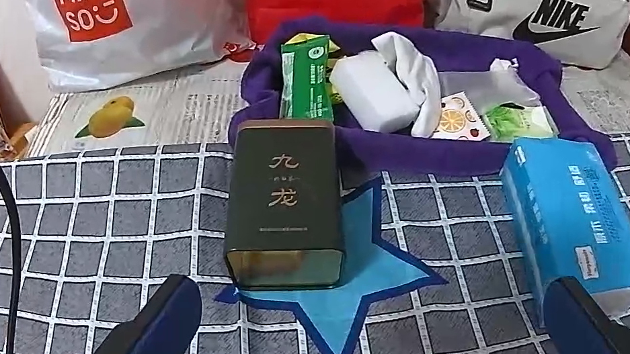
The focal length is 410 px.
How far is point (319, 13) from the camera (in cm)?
49.2
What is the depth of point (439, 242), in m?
0.34
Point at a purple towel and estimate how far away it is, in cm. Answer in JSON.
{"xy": [455, 51], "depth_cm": 51.5}
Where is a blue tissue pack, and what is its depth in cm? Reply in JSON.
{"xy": [571, 217], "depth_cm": 29.3}
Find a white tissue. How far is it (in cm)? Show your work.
Location: (362, 78)
Endpoints: (349, 110), (395, 76)
Size in pixels = √((395 − 349)² + (110 − 76)²) = 57 px
Actual size ≈ 5.6 cm
Depth = focal length × actual size / size in pixels = 410 × 5.6 / 57 = 40.3 cm
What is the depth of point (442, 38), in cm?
50.9
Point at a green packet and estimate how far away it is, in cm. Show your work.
Location: (306, 99)
Endpoints: (282, 78), (327, 78)
Size in pixels = 327 − 282 = 45 px
Actual size ≈ 4.7 cm
Depth = focal length × actual size / size in pixels = 410 × 4.7 / 45 = 42.8 cm
